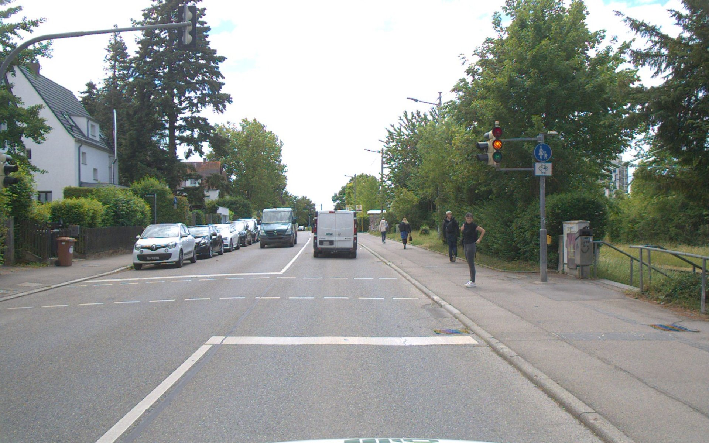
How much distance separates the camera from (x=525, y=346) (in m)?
7.19

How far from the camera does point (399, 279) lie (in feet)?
52.2

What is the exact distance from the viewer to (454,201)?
28899mm

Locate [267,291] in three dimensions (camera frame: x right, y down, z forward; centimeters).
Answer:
(-205, 153, 1311)

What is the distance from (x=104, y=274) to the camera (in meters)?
19.0

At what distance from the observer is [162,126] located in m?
53.3

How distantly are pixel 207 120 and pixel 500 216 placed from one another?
124 feet

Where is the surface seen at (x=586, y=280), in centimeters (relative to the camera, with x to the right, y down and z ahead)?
(547, 144, 1440)

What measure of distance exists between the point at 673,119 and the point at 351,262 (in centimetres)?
1339

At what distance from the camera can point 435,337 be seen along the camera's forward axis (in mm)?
7880

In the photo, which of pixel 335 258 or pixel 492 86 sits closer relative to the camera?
pixel 492 86

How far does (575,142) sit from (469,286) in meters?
8.11

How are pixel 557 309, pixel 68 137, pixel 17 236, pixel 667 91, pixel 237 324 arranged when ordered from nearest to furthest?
pixel 237 324 < pixel 557 309 < pixel 667 91 < pixel 17 236 < pixel 68 137

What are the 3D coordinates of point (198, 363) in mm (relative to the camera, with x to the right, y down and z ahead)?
(-1758, 1509, 6475)

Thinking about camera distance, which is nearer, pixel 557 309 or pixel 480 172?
pixel 557 309

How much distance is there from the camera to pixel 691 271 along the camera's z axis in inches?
434

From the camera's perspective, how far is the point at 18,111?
77.3 feet

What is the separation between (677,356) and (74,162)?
42655mm

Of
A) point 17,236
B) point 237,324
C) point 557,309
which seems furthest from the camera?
point 17,236

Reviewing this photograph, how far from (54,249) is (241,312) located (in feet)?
41.5

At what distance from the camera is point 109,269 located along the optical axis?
2030 cm

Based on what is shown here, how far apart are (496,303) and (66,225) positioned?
62.0 feet

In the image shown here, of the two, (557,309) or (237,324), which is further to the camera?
(557,309)
